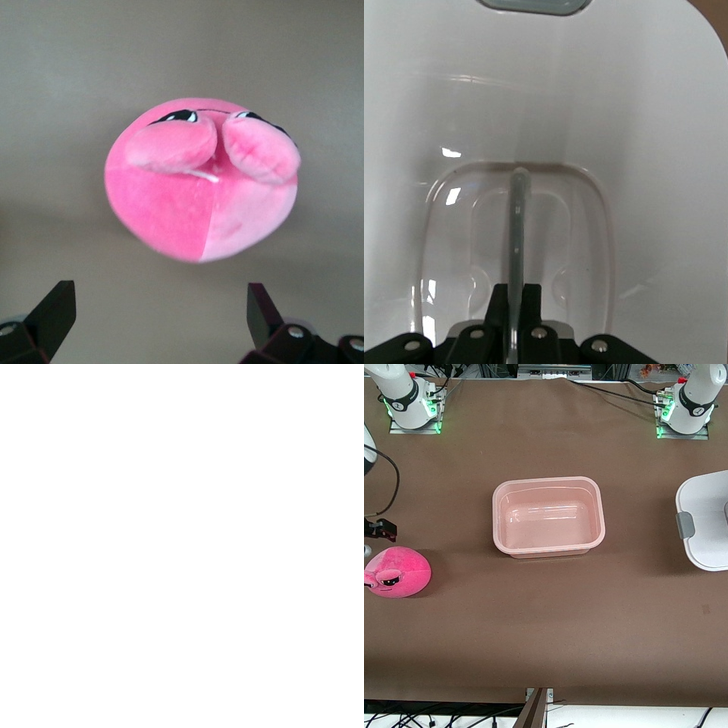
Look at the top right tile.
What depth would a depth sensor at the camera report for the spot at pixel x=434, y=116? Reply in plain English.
Somewhere near 18.6 cm.

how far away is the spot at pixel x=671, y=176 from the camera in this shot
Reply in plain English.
That's 20.1 cm.

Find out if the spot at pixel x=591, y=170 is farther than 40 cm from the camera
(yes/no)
No

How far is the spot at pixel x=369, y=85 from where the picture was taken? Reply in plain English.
Close to 17.3 cm.

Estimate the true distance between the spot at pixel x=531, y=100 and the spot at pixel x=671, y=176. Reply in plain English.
Estimated: 8.7 cm.

